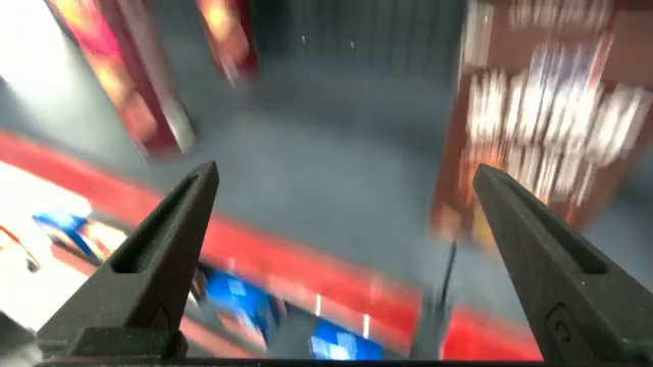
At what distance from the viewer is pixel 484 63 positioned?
16.8 cm

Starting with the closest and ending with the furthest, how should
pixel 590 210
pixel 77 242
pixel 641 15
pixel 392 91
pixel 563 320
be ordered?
pixel 563 320, pixel 641 15, pixel 590 210, pixel 392 91, pixel 77 242

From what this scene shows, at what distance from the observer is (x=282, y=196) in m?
0.296

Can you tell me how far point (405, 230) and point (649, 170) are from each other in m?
0.225

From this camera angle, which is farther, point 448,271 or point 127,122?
point 127,122

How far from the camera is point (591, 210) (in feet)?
0.637

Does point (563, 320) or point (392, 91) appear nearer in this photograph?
point (563, 320)

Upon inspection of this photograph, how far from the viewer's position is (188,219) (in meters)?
0.094

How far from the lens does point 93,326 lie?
0.202 feet

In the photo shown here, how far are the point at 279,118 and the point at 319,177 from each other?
0.360 ft

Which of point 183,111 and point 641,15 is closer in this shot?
point 641,15

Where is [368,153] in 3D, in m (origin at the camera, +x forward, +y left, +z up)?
(0.329, -0.044, 0.029)

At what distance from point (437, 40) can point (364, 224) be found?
0.848 feet

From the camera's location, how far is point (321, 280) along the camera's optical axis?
25.6cm

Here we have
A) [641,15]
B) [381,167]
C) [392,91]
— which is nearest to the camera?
[641,15]

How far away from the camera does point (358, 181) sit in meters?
0.303

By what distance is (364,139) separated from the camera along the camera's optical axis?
0.344 m

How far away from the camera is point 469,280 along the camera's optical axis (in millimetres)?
229

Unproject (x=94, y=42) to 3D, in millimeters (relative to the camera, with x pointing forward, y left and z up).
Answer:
(276, 193, 118)

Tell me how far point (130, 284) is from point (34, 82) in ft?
1.991

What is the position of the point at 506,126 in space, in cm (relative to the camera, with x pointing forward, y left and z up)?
(18.4, -10.1, 3.1)

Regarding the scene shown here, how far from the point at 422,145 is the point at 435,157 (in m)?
0.020

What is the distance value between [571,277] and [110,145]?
419mm
